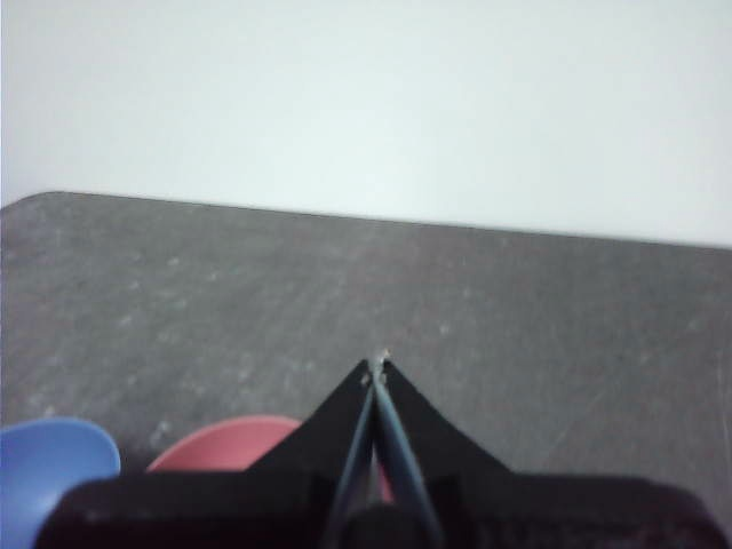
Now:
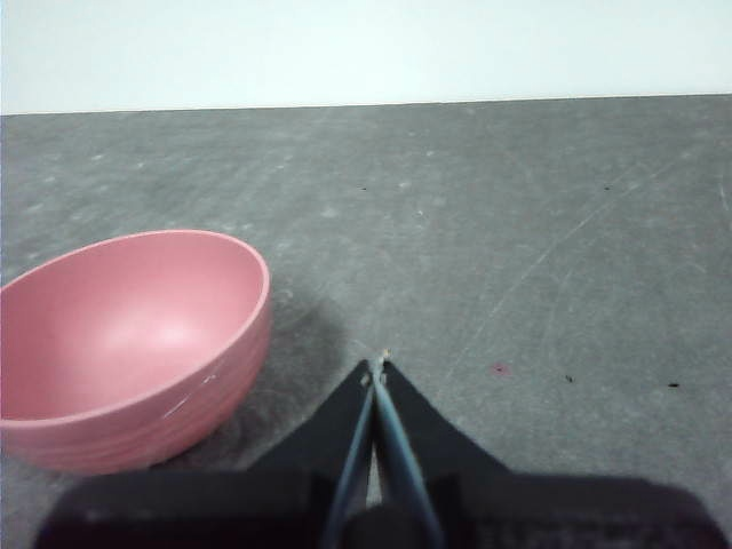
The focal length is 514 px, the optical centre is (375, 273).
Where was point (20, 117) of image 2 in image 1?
[96, 197]
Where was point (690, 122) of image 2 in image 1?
[699, 282]
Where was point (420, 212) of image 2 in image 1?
[458, 366]
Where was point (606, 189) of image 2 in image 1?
[620, 359]
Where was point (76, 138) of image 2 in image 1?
[152, 234]
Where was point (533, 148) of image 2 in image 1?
[558, 298]
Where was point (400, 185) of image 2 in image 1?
[441, 331]
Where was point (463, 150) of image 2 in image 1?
[496, 292]
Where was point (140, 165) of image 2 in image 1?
[212, 276]
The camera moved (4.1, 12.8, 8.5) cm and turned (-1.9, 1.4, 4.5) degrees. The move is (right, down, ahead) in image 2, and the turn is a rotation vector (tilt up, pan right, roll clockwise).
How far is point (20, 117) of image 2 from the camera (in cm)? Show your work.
Match in image 1: (96, 197)
Lens distortion: small
Without the rotation = (96, 197) rotated by (1.9, -1.4, -4.5) degrees = (72, 201)
Disparity in y = 201 - 117 = 84 px
Pixels from centre = 201 - 273 = -72 px
Depth = (focal length · move down - pixels from centre · move ahead) / disparity = (514 · 12.8 - (-72) · 8.5) / 84 = (6579.2 - (-612)) / 84 = 7191.2 / 84 = 85.6 cm
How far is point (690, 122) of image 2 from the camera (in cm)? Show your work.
Match in image 1: (699, 282)
Lens distortion: small
Without the rotation = (699, 282) rotated by (1.9, -1.4, -4.5) degrees = (681, 240)
Disparity in y = 240 - 122 = 118 px
Pixels from centre = 240 - 273 = -33 px
Depth = (focal length · move down - pixels from centre · move ahead) / disparity = (514 · 12.8 - (-33) · 8.5) / 118 = (6579.2 - (-280.5)) / 118 = 6859.7 / 118 = 58.1 cm
